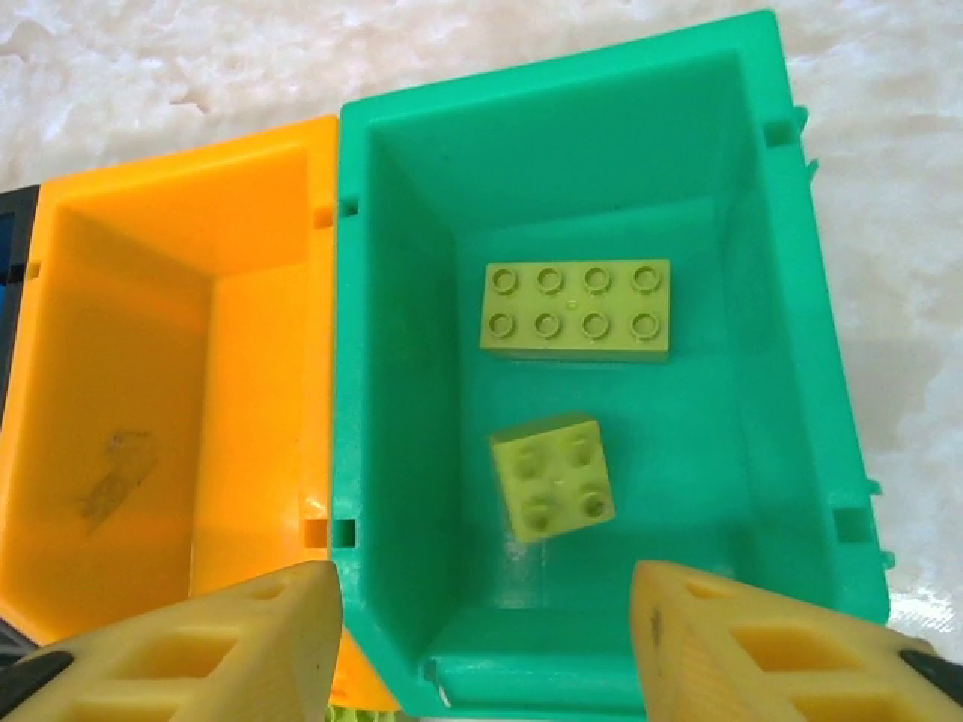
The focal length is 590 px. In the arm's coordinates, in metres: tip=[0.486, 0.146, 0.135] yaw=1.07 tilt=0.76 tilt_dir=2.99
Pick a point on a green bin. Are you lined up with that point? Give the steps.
Green bin: at (396, 376)
Spot straight below the gripper: (590, 554)
Offset right in the image: about -0.044 m
Offset up in the image: about 0.051 m
Image right, in the arm's axes = (cos(yaw), sin(yaw)) = (cos(1.07), sin(1.07)) = (0.480, 0.877)
Image up, in the arm's axes = (-sin(yaw), cos(yaw)) = (-0.877, 0.480)
Move = offset right * image right + offset up * image up = -0.044 * (0.480, 0.877) + 0.051 * (-0.877, 0.480) = (-0.066, -0.014) m
Goal = tip + move = (0.486, 0.146) + (-0.066, -0.014) = (0.420, 0.132) m
Length of the move = sqrt((-0.066)^2 + (-0.014)^2) = 0.067 m
Lined up (within 0.02 m)? 0.067 >= 0.02, so no
